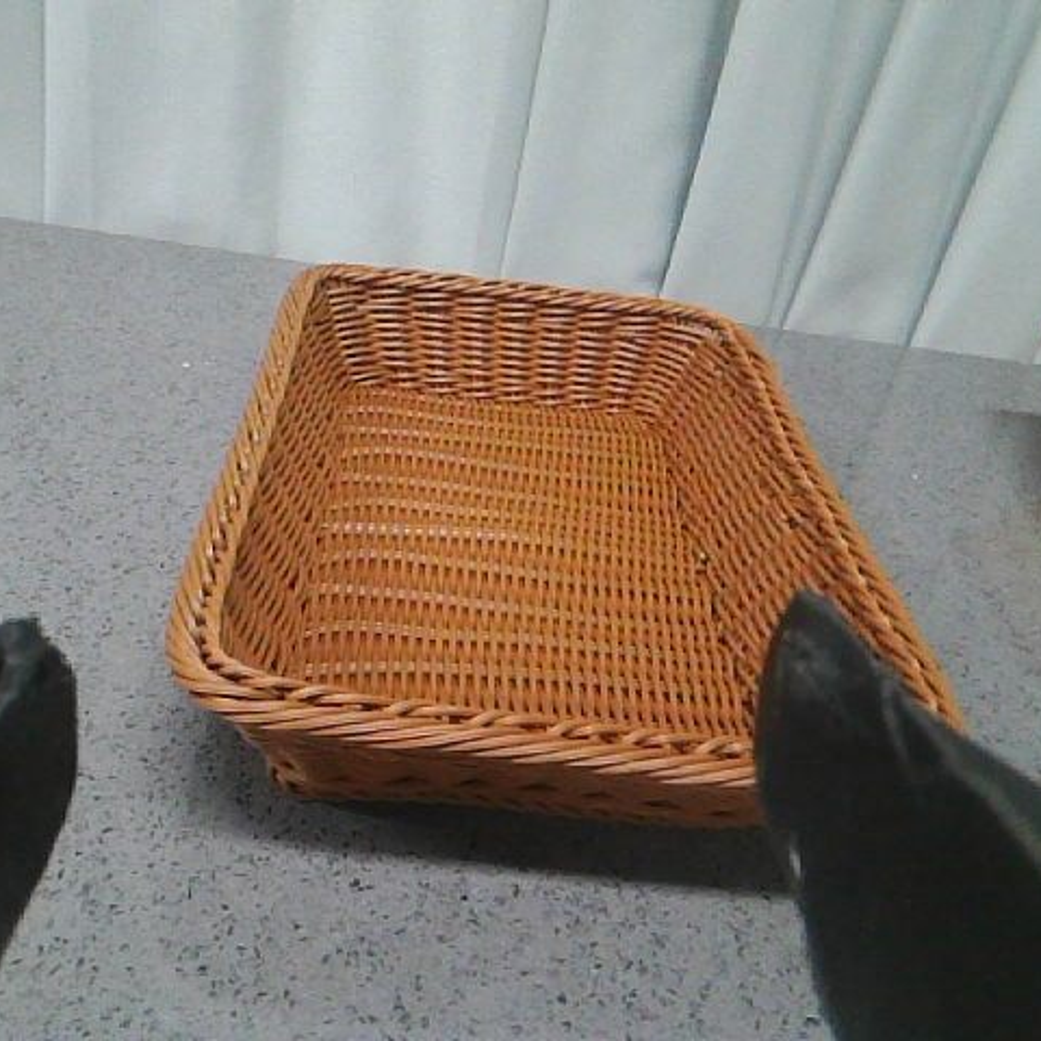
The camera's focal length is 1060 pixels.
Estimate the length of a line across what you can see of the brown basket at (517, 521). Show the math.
Physical size ≈ 24.3 cm
Opposite edges: (204, 522), (881, 572)
Size in the image = √((881 - 204)² + (572 - 522)²) = 679 px
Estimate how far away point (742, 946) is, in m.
0.325
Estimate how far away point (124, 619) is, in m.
0.411
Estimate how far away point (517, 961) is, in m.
0.310
